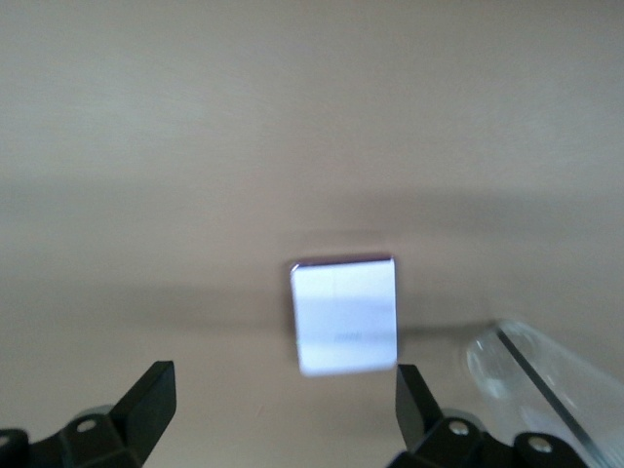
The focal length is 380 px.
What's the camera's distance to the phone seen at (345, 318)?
The camera sees the phone seen at (345, 318) at a depth of 28.3 cm.
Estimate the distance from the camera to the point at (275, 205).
Looking through the camera, the point at (275, 205) is about 27.4 cm away.
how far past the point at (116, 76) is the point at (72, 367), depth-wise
Taking the point at (116, 76) as the reference, the point at (72, 367) is farther away by 4.5 cm.
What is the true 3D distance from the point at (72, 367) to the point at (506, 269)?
The 3D distance between the point at (72, 367) and the point at (506, 269) comes to 35.0 cm.
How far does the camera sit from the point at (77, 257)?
The distance between the lens and the point at (77, 257) is 28.2 cm.
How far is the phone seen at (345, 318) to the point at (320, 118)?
From the phone seen at (345, 318) to the point at (320, 118) it is 14.6 cm.
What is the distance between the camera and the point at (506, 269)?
The distance from the camera to the point at (506, 269) is 28.4 cm.
